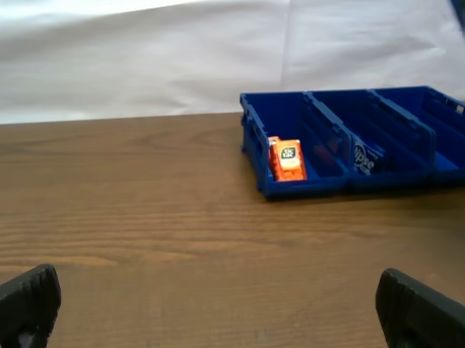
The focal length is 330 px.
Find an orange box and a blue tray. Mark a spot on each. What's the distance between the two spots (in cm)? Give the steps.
Orange box: at (286, 156), depth ~ 40.0 cm
Blue tray: at (393, 136), depth ~ 43.6 cm
Difference in the image plane ~ 15.3 cm
Depth difference = 43.6 - 40.0 = 3.6 cm
Distance = sqrt(difference in the image plane**2 + depth difference**2) = sqrt(15.3**2 + 3.6**2) = 15.7 cm
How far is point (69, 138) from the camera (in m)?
0.54
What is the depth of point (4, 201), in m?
0.40
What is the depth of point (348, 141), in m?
0.37
